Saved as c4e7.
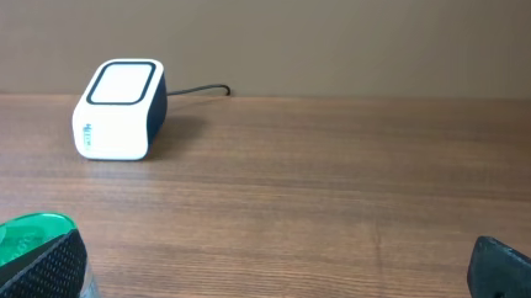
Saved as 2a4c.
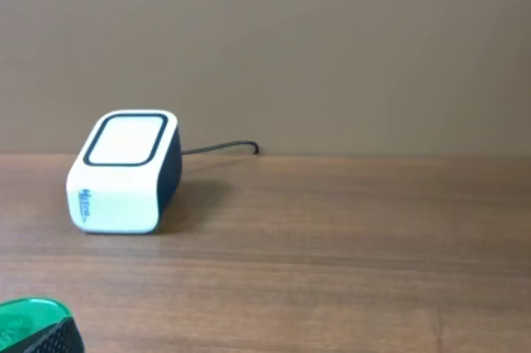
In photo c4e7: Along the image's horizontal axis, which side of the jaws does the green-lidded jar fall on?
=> left
